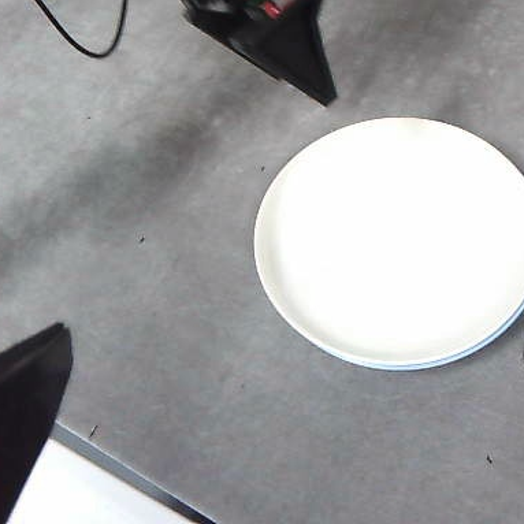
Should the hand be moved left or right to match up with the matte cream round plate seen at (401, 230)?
right
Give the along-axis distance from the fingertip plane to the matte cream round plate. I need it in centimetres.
32.0 cm
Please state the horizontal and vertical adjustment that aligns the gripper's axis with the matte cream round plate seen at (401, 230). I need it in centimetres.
right by 7.8 cm, down by 12.2 cm
